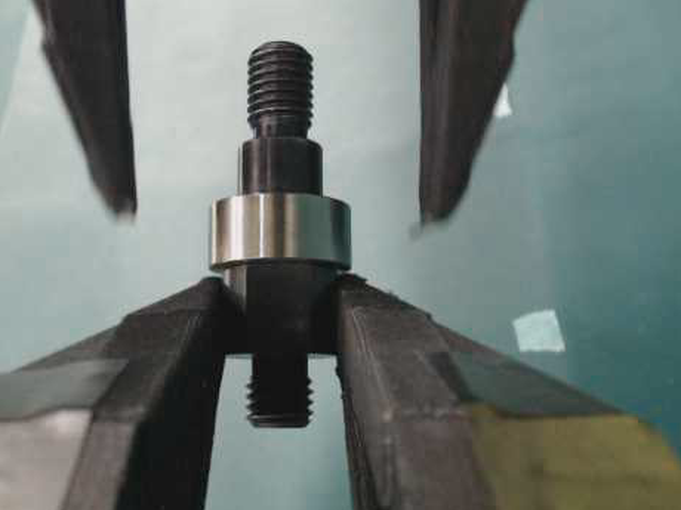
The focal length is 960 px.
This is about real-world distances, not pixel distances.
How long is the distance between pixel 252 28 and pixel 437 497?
294mm

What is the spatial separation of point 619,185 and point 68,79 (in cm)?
18.2

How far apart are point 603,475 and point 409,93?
24.8 centimetres

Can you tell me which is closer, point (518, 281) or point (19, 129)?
point (518, 281)

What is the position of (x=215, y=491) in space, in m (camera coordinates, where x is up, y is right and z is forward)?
(-0.063, -0.033, 0.255)

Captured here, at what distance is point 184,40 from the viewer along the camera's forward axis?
35.3cm

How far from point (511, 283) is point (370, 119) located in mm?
77

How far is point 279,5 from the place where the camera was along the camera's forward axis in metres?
0.35

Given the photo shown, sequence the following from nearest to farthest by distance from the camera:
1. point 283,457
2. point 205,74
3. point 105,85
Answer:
point 105,85, point 283,457, point 205,74

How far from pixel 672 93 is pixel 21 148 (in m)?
0.22

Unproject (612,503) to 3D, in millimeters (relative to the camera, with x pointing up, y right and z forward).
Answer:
(-18, 20, 71)

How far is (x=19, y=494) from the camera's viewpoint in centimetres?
7.0

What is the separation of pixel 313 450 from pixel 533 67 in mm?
138

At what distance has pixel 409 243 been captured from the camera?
0.28m

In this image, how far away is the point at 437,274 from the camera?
0.898ft

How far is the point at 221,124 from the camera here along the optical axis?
32.6 centimetres

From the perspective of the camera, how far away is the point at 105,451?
0.248ft

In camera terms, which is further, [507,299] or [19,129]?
[19,129]

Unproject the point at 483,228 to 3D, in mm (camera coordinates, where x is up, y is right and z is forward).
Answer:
(8, 41, 278)

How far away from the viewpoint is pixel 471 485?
7.3 centimetres

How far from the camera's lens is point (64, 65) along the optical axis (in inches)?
5.25

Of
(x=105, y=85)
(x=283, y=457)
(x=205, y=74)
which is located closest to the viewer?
(x=105, y=85)

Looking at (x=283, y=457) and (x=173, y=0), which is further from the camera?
(x=173, y=0)
